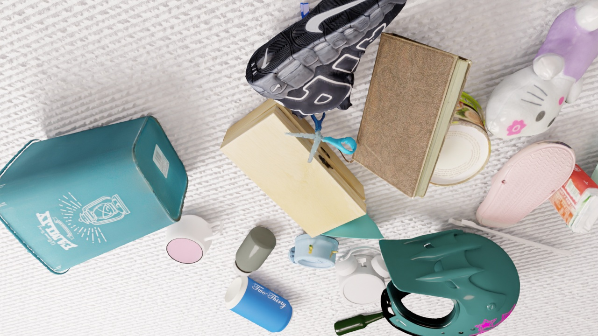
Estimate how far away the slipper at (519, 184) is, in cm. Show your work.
Edges: (481, 224), (566, 144)
True size across the view ≈ 20.8 cm
Size in the image = sqrt((566 - 481)^2 + (224 - 144)^2) = 117 px
Focal length ≈ 430 px
Depth = focal length * true size / size in the image = 430 * 20.8 / 117 = 76.4 cm
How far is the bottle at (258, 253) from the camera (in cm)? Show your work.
Edges: (268, 229), (239, 271)
True size across the view ≈ 10.6 cm
Size in the image = sqrt((268 - 239)^2 + (271 - 229)^2) = 51 px
Depth = focal length * true size / size in the image = 430 * 10.6 / 51 = 89.4 cm
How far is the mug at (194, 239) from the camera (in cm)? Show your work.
Edges: (166, 236), (220, 236)
True size across the view ≈ 10.7 cm
Size in the image = 220 - 166 = 54 px
Depth = focal length * true size / size in the image = 430 * 10.7 / 54 = 85.2 cm
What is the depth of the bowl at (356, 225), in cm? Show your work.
Edges: (321, 234), (382, 234)
True size across the view ≈ 11.5 cm
Size in the image = 382 - 321 = 61 px
Depth = focal length * true size / size in the image = 430 * 11.5 / 61 = 81.1 cm
